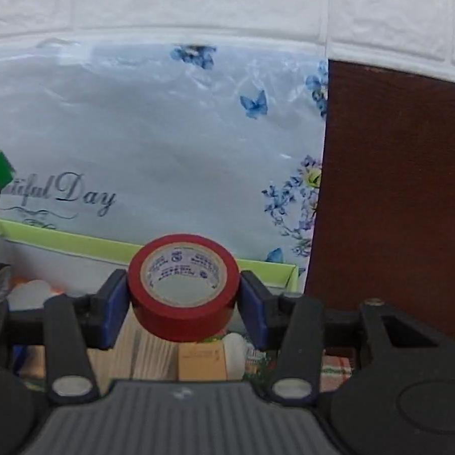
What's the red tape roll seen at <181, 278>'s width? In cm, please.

Around 3.7 centimeters, I'd say.

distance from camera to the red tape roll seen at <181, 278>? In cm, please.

The red tape roll seen at <181, 278> sits about 13.4 centimeters away.

